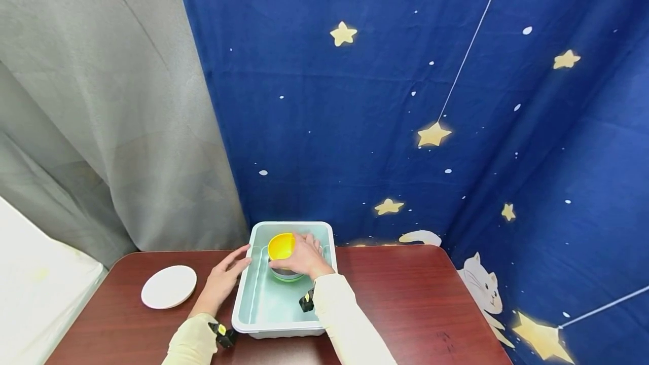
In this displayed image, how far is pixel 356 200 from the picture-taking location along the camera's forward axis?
24.49 inches

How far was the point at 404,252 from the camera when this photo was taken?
794 mm

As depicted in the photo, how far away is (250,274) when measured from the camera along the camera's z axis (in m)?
0.626

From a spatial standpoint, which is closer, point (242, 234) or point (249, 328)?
point (249, 328)

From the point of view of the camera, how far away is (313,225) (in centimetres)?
66.3

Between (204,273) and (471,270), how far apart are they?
723 millimetres

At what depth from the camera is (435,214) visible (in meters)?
0.710

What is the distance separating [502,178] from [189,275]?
2.643ft

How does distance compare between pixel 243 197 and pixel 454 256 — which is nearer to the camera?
pixel 243 197

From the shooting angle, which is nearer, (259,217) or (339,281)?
(339,281)

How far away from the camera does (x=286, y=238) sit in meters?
0.637

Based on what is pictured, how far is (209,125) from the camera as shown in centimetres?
43.8

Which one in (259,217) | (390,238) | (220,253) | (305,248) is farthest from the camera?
(390,238)

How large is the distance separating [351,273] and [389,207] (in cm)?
24.7

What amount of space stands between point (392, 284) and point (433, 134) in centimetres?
46.8

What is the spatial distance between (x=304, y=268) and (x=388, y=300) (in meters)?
0.295

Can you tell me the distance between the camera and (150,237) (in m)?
0.656

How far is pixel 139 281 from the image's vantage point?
0.619 m

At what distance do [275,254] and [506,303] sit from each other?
0.556m

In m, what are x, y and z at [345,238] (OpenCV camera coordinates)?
(0.047, 0.195, 0.745)

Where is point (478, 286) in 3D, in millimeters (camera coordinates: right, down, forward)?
(398, 314, 645)

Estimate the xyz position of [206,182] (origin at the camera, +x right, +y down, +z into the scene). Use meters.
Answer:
(-0.276, 0.001, 0.532)

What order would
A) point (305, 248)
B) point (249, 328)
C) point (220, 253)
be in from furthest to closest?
1. point (220, 253)
2. point (305, 248)
3. point (249, 328)
